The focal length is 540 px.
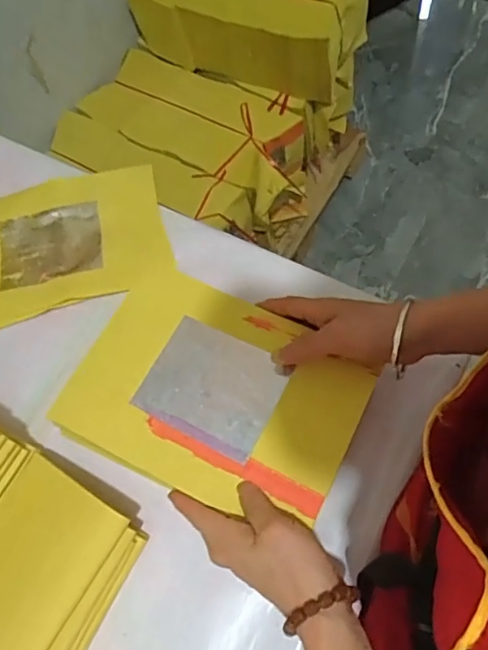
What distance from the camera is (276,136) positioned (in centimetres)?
118.6

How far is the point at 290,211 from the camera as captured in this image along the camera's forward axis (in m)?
1.457

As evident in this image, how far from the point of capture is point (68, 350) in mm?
531

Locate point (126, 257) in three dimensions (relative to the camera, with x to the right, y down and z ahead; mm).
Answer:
(-118, -69, 551)

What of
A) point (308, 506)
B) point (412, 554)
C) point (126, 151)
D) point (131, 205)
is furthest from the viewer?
point (126, 151)

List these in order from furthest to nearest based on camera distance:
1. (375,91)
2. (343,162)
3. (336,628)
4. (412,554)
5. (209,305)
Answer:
1. (375,91)
2. (343,162)
3. (209,305)
4. (412,554)
5. (336,628)

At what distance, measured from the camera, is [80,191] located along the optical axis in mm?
590

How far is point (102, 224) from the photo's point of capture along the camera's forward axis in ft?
1.871

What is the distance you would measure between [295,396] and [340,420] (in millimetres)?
39

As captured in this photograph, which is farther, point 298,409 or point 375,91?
point 375,91

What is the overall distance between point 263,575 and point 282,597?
0.059 feet

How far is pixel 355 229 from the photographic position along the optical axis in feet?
5.205

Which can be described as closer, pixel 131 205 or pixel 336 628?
pixel 336 628

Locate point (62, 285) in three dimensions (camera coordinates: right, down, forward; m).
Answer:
(-0.181, -0.040, 0.549)

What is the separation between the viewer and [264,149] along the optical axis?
3.929 ft

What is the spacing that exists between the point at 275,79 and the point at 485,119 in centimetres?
86.4

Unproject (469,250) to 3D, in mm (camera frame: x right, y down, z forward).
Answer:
(649, -214, 1522)

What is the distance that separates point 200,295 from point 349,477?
0.659ft

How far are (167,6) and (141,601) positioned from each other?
1.192 m

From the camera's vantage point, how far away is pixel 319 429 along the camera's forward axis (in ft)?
1.355

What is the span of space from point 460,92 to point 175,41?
3.283ft

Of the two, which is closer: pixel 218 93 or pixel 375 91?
pixel 218 93

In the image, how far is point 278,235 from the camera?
146.7cm
